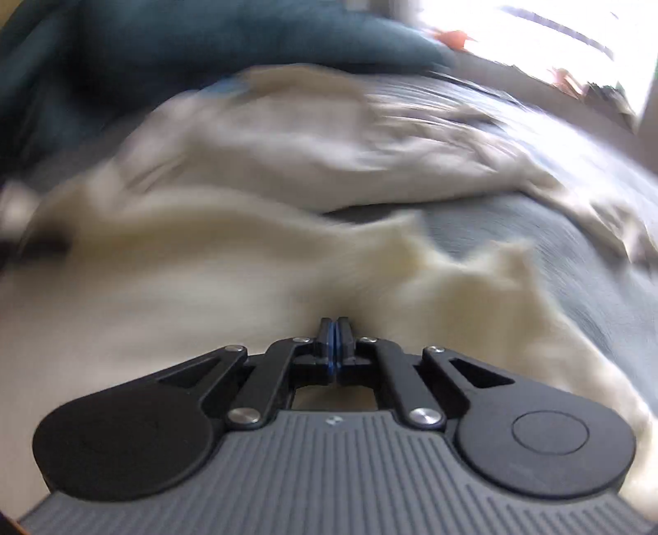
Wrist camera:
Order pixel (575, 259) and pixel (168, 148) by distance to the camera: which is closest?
Pixel (575, 259).
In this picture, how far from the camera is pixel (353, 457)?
48 mm.
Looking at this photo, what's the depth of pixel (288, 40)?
564 mm.
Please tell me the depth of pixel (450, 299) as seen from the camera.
124 mm.
